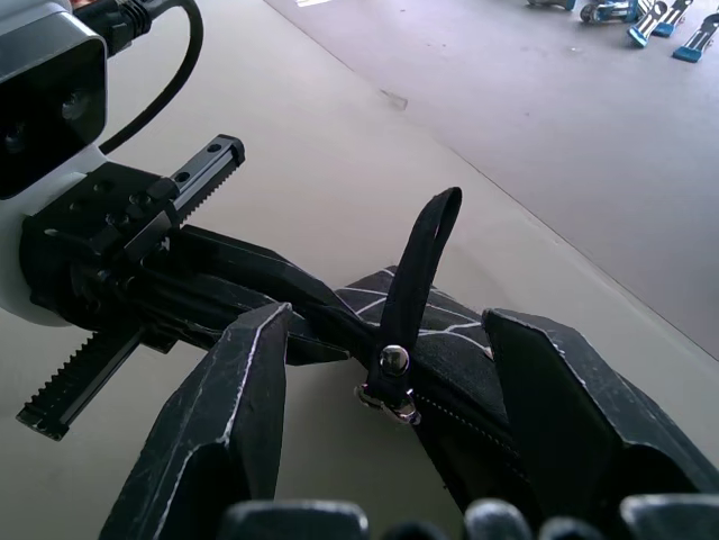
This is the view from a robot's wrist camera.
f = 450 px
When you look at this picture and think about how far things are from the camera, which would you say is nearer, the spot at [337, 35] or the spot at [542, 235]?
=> the spot at [542, 235]
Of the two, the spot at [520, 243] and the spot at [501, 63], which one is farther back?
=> the spot at [501, 63]
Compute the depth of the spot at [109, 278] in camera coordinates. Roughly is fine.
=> 13 cm
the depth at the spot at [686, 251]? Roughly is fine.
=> 25 cm
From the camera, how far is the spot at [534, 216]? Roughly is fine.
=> 27 cm
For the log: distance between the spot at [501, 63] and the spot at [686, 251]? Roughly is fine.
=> 23 cm
